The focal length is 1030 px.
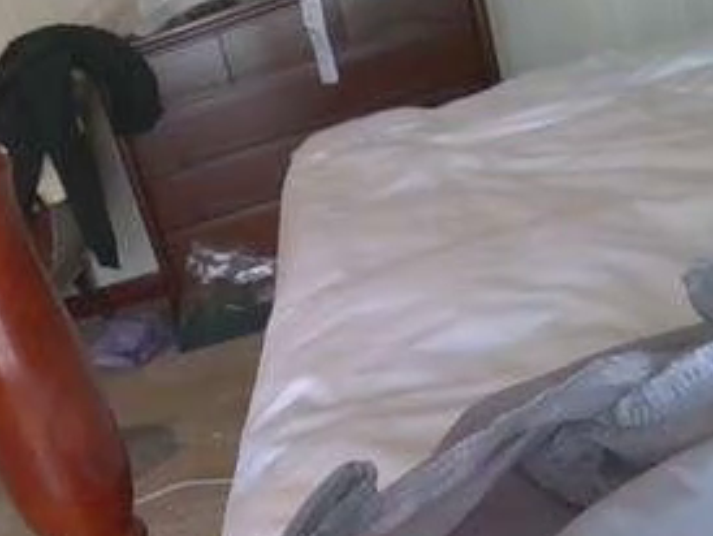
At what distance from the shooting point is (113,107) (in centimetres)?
310.2

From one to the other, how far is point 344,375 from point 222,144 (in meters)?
2.621

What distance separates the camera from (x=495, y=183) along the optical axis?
3.735ft

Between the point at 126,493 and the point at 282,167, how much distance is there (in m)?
2.568

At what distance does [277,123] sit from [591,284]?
2584mm

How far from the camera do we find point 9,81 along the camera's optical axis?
2.896m

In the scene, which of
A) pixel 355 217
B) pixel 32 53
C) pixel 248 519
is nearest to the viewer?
pixel 248 519

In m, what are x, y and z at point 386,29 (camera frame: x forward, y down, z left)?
(3.198, -0.690, -0.073)

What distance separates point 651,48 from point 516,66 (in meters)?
2.039

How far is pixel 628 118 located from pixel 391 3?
6.635ft

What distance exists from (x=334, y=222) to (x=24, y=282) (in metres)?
0.505

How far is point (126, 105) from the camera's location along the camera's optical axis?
311.0cm

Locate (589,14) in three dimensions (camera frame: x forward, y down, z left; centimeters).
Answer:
(371.1, -82.4, -75.0)

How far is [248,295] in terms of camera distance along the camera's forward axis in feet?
10.428

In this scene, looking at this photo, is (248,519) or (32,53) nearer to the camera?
(248,519)

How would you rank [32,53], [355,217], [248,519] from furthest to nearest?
[32,53]
[355,217]
[248,519]

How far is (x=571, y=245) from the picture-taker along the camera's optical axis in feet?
2.639

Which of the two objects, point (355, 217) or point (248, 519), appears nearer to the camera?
point (248, 519)

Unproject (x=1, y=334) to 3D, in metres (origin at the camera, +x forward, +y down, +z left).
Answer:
(0.679, 0.044, 0.243)

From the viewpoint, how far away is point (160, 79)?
10.473 ft

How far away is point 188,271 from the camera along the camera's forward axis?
3284 millimetres

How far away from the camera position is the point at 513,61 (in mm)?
3729
